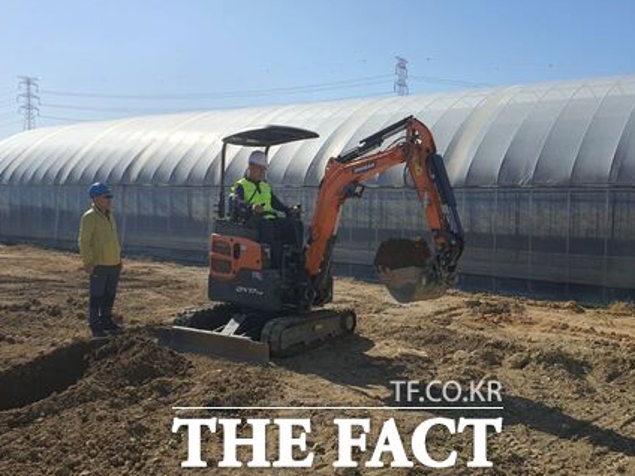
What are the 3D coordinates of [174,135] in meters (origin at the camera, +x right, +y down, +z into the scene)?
(-4.75, -3.41, 25.94)

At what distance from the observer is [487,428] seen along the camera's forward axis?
687cm

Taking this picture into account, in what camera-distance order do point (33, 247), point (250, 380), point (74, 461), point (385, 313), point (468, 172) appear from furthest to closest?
point (33, 247) > point (468, 172) > point (385, 313) > point (250, 380) > point (74, 461)

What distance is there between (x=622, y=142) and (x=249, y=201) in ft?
30.2

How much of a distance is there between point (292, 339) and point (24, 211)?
2184 cm

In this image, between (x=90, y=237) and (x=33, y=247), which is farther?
(x=33, y=247)

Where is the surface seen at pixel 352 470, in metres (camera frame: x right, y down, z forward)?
(0.27, 1.79, 5.94)

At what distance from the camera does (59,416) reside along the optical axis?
713 centimetres

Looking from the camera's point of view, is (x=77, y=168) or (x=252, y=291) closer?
(x=252, y=291)

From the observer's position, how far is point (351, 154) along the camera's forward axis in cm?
935

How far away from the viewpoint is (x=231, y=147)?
76.1 feet

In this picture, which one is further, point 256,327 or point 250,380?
point 256,327

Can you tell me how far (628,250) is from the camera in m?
14.7

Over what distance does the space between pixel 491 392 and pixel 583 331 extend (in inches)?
173

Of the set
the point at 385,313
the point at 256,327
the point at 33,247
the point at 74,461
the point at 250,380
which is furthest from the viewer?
the point at 33,247

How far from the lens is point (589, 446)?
6398 mm

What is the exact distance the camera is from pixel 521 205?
53.3 ft

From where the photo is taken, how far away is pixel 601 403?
7650 mm

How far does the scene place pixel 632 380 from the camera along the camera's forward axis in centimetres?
838

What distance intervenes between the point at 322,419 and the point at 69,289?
10.6 m

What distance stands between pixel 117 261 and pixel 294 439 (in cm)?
458

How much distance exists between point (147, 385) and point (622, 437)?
4.64m

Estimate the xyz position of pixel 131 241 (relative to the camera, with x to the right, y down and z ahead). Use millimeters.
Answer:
(-5902, 119, 24719)
